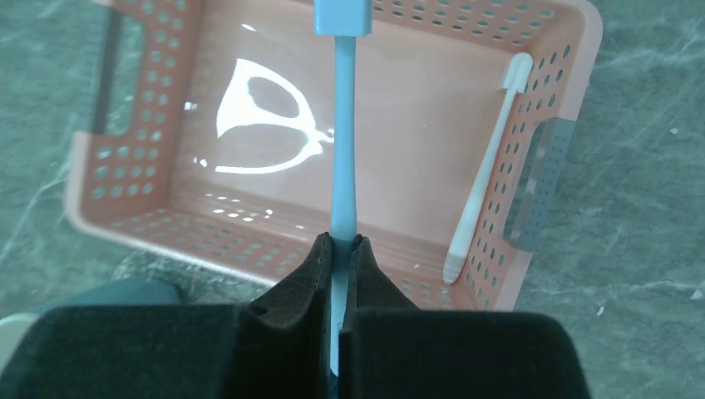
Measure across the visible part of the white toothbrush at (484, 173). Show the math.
Real size ≈ 18.4 cm
Endpoints: (450, 283), (523, 52)
Size in the image = √((523 − 450)² + (283 − 52)²) = 242 px
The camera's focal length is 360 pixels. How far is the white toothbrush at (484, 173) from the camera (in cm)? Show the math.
Distance from the camera = focal length × real size / size in the image = 360 × 18.4 / 242 = 27.4 cm
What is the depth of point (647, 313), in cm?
29.4
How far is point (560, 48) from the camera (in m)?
0.218
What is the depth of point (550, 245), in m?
0.294
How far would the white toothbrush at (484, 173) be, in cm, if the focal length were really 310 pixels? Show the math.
Distance from the camera = focal length × real size / size in the image = 310 × 18.4 / 242 = 23.6 cm
